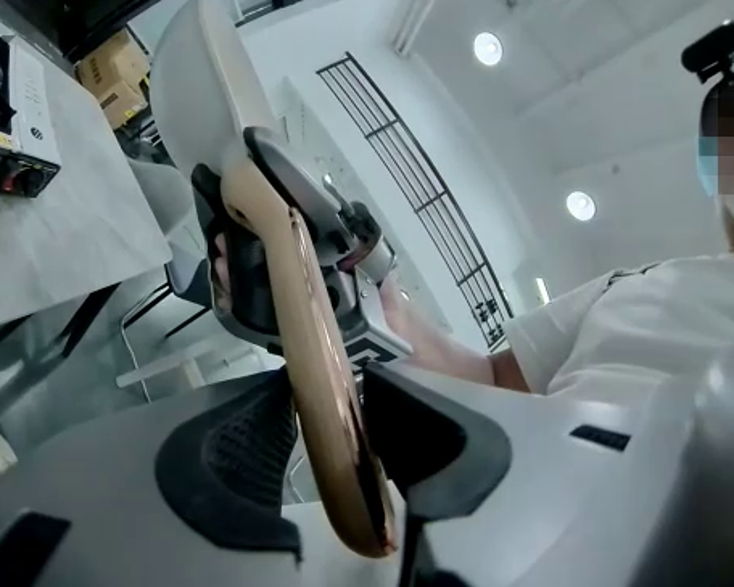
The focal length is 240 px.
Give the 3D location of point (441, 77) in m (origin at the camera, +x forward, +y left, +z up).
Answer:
(3.211, -1.454, 3.646)

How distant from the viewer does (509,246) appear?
4253 mm

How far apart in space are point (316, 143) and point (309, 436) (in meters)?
4.52

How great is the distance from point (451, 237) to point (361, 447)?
14.117ft

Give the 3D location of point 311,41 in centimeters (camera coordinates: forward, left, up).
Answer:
(227.2, 66.2, 355.7)

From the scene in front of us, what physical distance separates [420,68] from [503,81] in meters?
1.49

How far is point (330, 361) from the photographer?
9.9cm

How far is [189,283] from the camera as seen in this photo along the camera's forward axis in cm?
90.8

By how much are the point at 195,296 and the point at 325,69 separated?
4.22 m

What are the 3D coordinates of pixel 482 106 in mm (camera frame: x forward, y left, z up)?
(3239, -2060, 3018)

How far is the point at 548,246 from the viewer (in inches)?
161.77

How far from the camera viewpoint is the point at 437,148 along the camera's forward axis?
3621 millimetres

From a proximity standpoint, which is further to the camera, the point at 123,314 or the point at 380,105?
the point at 380,105

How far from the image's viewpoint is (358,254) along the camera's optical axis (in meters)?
0.18

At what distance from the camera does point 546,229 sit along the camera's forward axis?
3.97m

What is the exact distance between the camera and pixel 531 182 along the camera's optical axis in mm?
3657

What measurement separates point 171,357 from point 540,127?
502.5 centimetres

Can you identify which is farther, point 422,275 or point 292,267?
point 422,275

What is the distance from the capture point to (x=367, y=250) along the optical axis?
0.611ft

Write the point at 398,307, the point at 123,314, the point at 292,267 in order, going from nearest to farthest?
the point at 292,267 → the point at 398,307 → the point at 123,314

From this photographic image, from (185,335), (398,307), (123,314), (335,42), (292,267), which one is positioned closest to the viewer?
(292,267)

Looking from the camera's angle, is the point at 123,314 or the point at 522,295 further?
the point at 522,295

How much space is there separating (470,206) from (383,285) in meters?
4.40
